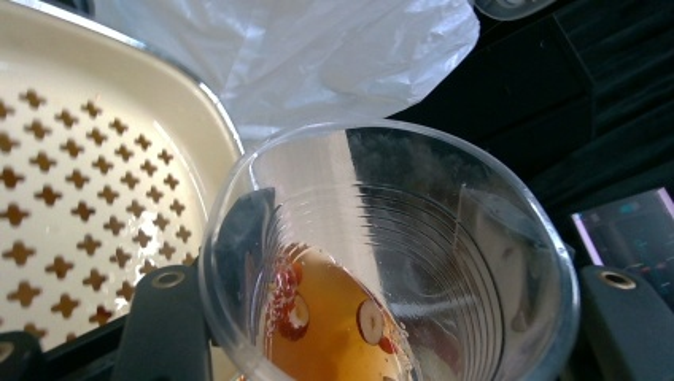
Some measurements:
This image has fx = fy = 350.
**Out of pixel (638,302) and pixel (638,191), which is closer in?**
Pixel (638,302).

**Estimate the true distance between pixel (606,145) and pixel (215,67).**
2.035 metres.

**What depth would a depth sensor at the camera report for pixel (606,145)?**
1.680 metres.

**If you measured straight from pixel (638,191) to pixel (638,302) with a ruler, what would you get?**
2.131 metres.

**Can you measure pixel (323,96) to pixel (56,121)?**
0.151 metres.

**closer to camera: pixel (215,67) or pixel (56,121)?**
Pixel (56,121).

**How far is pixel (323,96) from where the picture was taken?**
0.238 metres.

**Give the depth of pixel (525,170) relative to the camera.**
1.624 metres.

